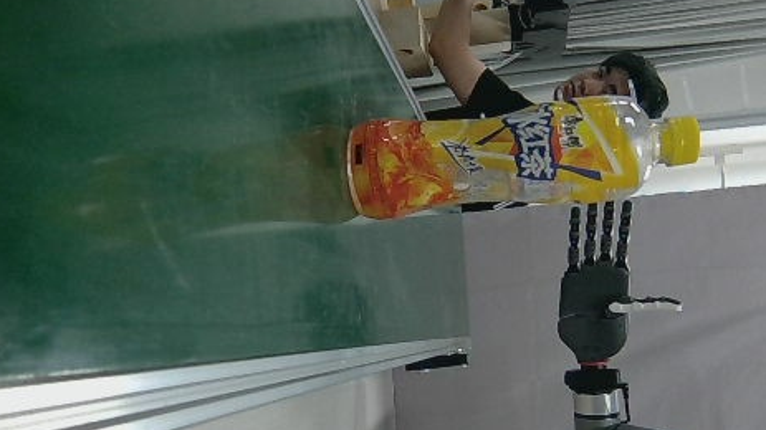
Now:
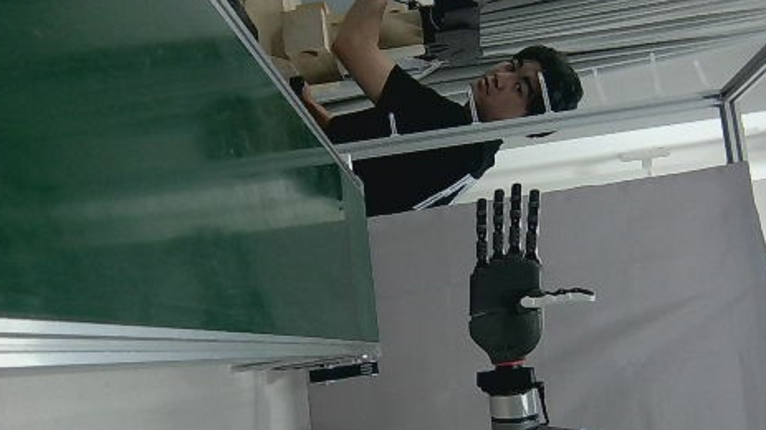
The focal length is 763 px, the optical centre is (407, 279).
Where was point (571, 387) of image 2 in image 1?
[645, 386]
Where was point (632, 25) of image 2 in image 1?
[715, 23]
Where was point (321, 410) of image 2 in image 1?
[406, 393]
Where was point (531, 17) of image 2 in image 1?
[613, 13]
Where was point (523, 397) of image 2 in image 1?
[607, 396]
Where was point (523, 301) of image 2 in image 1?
[612, 307]
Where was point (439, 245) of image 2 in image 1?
[524, 244]
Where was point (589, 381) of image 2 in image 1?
[664, 381]
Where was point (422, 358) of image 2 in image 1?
[503, 350]
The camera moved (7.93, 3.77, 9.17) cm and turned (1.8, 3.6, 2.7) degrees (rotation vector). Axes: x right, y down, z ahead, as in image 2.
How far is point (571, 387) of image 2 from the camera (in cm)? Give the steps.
Match in image 1: (645, 386)
Lens distortion: small
With the camera's turn undone = (645, 386) rotated by (-1.8, -3.6, -2.7) degrees = (600, 398)
Disparity in x = 600 − 571 = 29 px
Pixels from centre = 600 − 407 = 193 px
Depth = (focal length × move right − pixels from centre × move ahead) / disparity = (763 × 7.93 − 193 × 9.17) / 29 = (6050.59 − 1769.81) / 29 = 4280.78 / 29 = 147.6 cm
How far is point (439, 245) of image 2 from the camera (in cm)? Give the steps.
Match in image 1: (524, 244)
Lens distortion: small
With the camera's turn undone = (524, 244) rotated by (-1.8, -3.6, -2.7) degrees = (474, 264)
Disparity in x = 474 − 439 = 35 px
Pixels from centre = 474 − 407 = 67 px
Depth = (focal length × move right − pixels from centre × move ahead) / disparity = (763 × 7.93 − 67 × 9.17) / 35 = (6050.59 − 614.39) / 35 = 5436.2 / 35 = 155.3 cm
